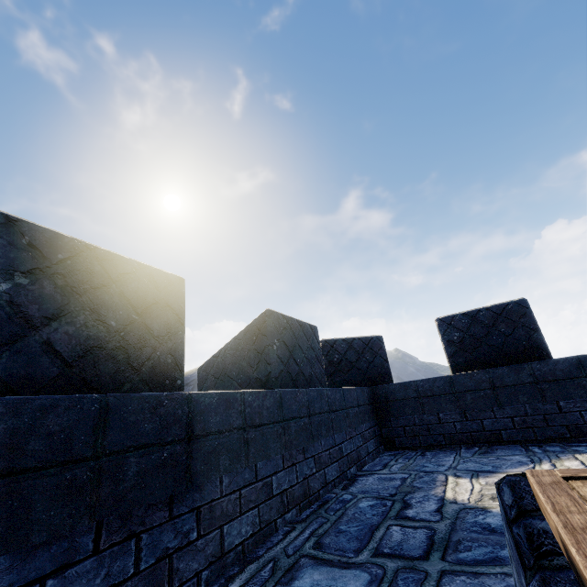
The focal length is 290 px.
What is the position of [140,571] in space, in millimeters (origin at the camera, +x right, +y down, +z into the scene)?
(-714, 1301, 1372)

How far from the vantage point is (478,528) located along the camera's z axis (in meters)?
1.84

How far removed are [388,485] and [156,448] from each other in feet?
8.04

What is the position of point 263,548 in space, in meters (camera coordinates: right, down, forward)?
(-0.20, 1.71, 1.97)

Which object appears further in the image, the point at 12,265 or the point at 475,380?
the point at 475,380

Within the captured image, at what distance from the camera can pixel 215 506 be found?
182 centimetres

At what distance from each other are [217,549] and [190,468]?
515 millimetres

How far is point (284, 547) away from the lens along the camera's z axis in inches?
76.6

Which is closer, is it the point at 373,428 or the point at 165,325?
the point at 165,325

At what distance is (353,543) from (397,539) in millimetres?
276

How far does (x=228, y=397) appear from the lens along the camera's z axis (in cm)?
216

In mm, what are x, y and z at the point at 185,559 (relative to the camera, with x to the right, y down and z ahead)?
(-574, 1420, 1564)

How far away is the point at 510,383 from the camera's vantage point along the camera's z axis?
4.21m

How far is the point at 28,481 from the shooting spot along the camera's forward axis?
1132 millimetres

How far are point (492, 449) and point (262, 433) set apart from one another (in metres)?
3.42

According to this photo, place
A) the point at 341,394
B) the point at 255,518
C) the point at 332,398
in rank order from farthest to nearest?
the point at 341,394 > the point at 332,398 > the point at 255,518

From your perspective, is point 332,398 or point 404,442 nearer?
point 332,398

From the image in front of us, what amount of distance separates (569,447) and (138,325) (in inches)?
193

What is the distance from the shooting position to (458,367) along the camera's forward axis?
190 inches

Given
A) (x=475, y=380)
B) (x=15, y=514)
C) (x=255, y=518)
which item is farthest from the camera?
(x=475, y=380)

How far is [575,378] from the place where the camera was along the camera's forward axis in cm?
389

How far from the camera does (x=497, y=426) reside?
418 centimetres

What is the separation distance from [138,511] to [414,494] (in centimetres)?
228
